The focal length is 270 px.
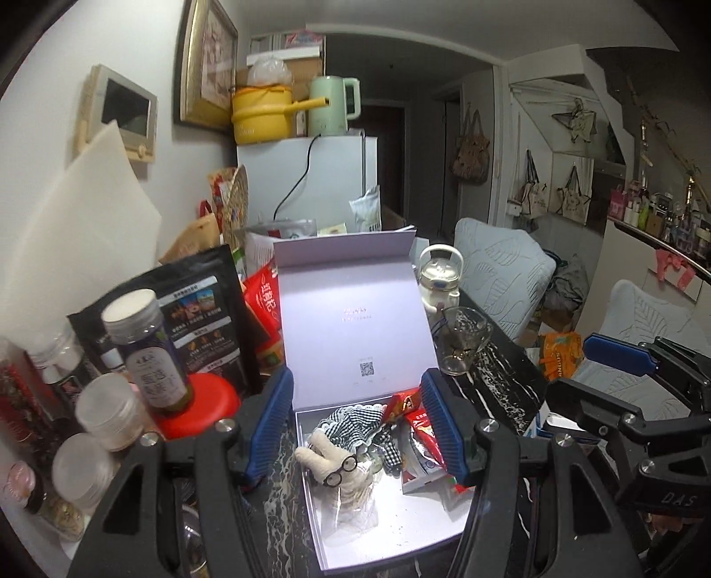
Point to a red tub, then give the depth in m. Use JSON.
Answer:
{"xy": [196, 406], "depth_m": 0.232}

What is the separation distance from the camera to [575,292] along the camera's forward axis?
4.970ft

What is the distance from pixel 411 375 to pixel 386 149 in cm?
378.4

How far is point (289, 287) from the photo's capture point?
41.3 centimetres

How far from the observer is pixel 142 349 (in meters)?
0.176

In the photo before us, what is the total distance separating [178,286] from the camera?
0.272m

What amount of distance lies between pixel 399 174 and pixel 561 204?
2.378m

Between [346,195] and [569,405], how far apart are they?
3.202 ft

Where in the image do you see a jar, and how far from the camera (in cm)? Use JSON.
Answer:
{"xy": [146, 350], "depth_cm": 17.9}

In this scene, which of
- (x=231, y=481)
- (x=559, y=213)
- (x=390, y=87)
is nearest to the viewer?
(x=231, y=481)

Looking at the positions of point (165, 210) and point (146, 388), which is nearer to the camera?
point (146, 388)

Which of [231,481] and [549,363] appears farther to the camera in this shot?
[549,363]

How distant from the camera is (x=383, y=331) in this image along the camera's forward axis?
407mm

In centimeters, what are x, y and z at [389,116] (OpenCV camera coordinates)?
(50.0, -258.0, 317.8)

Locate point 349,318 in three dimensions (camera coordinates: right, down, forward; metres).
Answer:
(-0.006, 0.026, 0.407)

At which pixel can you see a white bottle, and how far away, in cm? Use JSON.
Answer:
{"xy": [440, 280], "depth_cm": 51.4}

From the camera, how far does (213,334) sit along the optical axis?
0.312 metres

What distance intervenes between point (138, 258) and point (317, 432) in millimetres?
398

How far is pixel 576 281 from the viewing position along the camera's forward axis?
1.531 m

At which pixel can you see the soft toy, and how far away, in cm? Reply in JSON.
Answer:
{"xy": [340, 465], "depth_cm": 26.3}

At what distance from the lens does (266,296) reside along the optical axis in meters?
0.495

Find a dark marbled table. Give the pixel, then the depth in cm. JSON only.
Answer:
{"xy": [501, 386], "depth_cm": 44.5}

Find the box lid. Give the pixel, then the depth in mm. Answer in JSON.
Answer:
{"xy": [350, 320], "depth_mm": 406}
